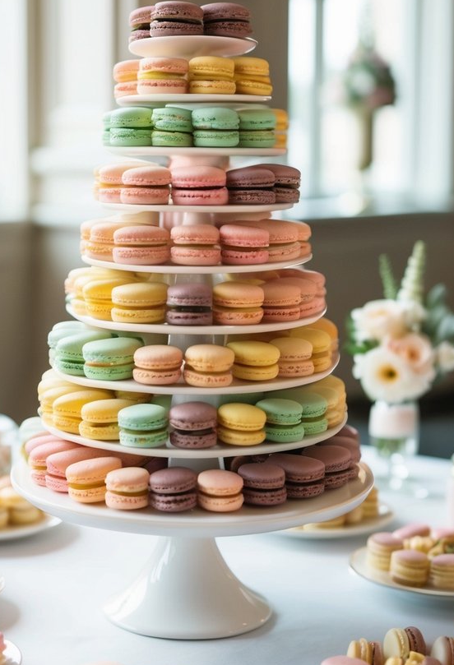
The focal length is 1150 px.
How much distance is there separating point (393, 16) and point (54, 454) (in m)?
4.48

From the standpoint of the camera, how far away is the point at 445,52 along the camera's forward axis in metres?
5.38

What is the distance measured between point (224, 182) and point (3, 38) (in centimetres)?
270

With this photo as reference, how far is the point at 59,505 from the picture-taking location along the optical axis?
1.28 meters

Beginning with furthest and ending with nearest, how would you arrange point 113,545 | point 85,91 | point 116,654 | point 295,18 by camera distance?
point 295,18 → point 85,91 → point 113,545 → point 116,654

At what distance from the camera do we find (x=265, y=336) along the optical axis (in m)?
1.42

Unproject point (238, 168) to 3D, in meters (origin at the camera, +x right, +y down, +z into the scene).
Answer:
(0.01, -0.20, 1.38)

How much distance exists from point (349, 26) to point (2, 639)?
4345 mm

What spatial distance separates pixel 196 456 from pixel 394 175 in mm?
4419

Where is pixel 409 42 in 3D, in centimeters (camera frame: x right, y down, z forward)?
(86, -137, 544)

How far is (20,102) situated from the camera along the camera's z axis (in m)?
3.80

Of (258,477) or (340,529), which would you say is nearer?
(258,477)

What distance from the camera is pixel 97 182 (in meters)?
1.42

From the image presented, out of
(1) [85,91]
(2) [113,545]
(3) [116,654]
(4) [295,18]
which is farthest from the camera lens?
(4) [295,18]

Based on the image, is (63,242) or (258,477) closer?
(258,477)

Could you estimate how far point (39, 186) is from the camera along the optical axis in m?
3.88

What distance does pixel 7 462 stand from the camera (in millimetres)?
1902

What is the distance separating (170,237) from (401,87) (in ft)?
14.3

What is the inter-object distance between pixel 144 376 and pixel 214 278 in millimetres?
211

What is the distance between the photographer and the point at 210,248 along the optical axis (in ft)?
4.42

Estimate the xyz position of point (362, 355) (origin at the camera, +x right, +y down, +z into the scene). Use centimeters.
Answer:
(24, 4, 207)

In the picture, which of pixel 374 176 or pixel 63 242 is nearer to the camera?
pixel 63 242

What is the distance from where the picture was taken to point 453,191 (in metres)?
5.44
